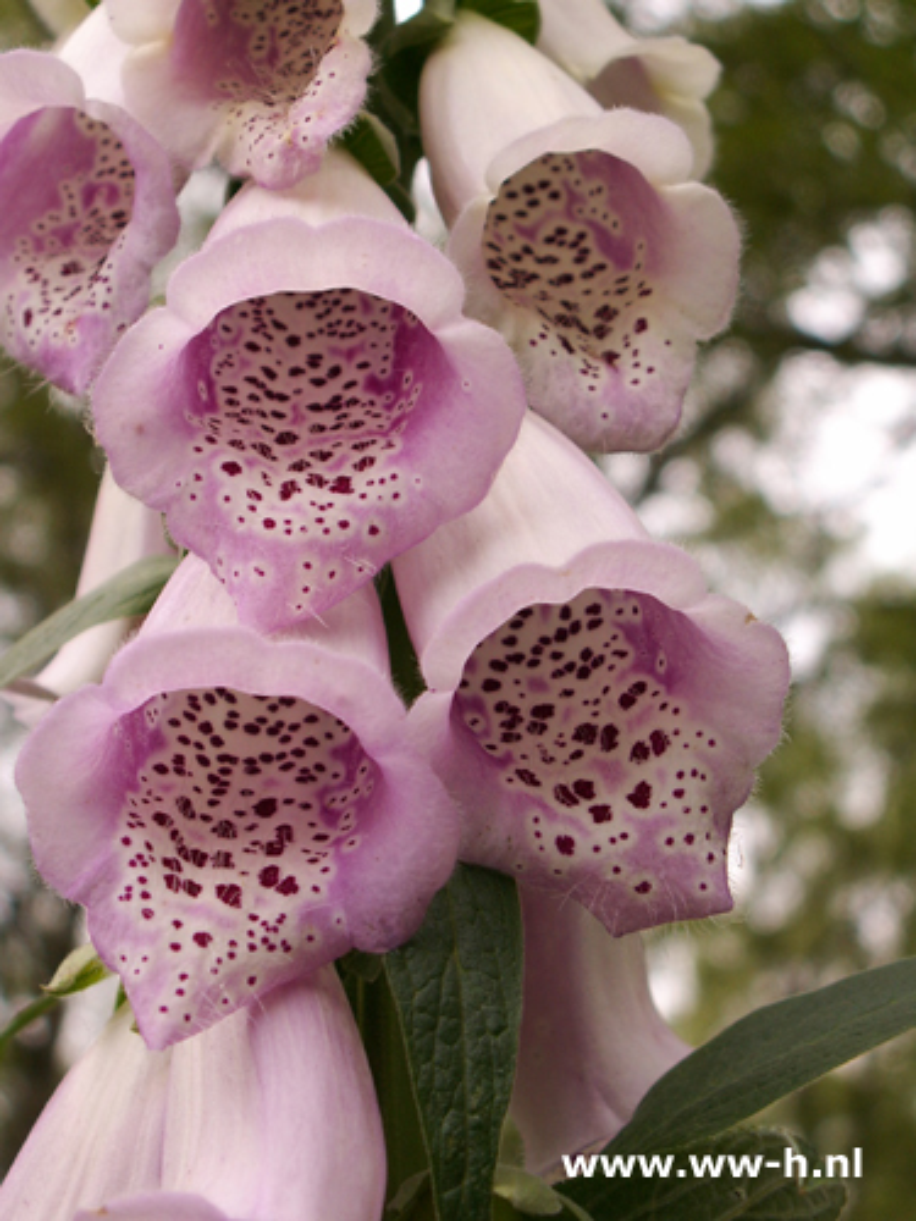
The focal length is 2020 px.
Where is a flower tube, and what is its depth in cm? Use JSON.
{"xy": [589, 692], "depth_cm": 15.7}
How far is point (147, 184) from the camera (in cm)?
16.1
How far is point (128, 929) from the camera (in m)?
0.14
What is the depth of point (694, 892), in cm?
15.0
